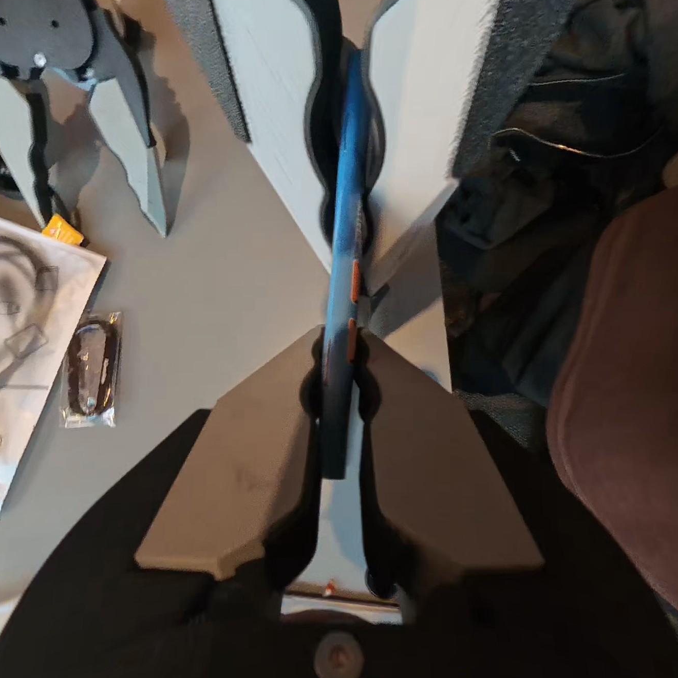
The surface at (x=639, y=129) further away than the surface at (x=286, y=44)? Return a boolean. True
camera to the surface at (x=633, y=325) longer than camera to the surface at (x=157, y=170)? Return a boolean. False
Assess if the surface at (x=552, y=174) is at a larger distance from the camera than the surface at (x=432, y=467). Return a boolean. True
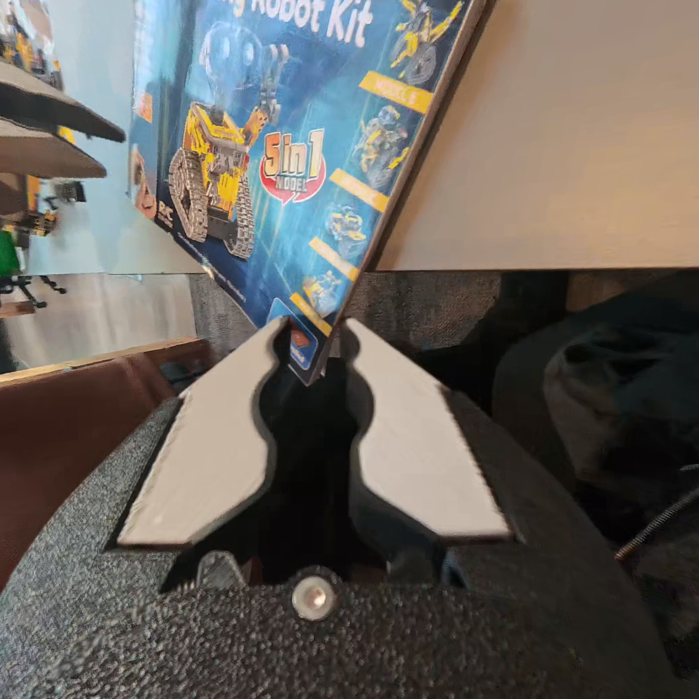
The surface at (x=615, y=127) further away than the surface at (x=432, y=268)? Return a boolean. False
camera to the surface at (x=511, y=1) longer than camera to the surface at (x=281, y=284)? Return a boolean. False
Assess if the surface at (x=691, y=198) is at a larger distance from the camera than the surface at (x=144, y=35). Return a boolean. False
